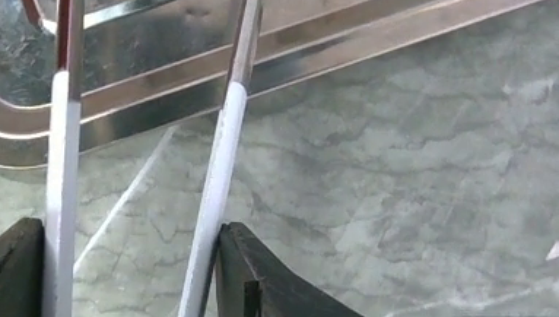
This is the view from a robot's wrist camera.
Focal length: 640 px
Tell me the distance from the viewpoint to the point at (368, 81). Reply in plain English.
The point at (368, 81) sits 21.9 centimetres from the camera.

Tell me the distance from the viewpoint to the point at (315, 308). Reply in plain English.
The point at (315, 308) sits 9.3 centimetres from the camera.

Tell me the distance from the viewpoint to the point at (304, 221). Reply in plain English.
The point at (304, 221) sits 21.3 centimetres from the camera.

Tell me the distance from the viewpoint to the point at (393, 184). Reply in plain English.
The point at (393, 184) sits 21.9 centimetres from the camera.

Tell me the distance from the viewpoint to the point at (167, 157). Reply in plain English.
The point at (167, 157) sits 20.6 centimetres from the camera.

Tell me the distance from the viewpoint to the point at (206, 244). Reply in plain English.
The point at (206, 244) sits 16.2 centimetres from the camera.

